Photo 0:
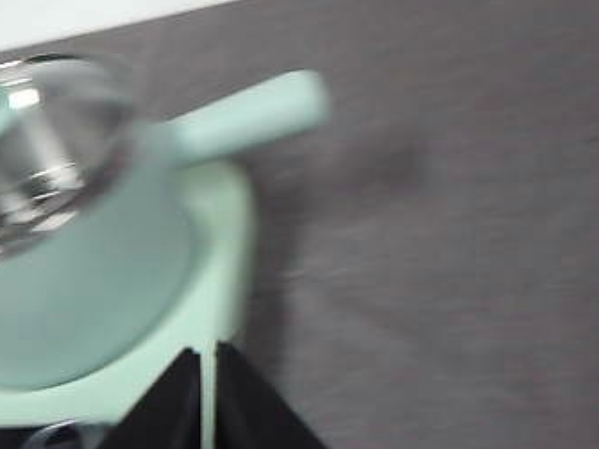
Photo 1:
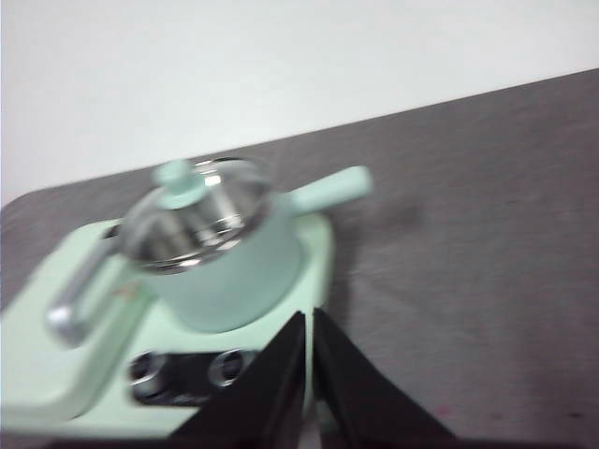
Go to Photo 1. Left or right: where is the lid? left
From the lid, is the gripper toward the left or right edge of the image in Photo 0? right
